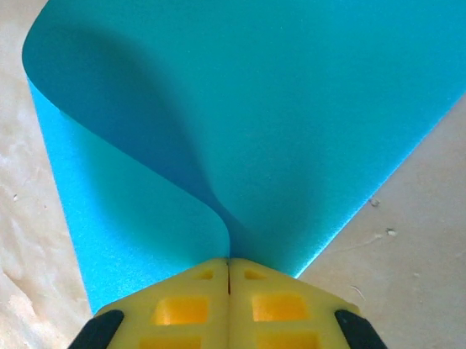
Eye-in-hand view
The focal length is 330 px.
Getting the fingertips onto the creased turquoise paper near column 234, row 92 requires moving 0.2 cm right, 4.9 cm up and 1.3 cm forward.
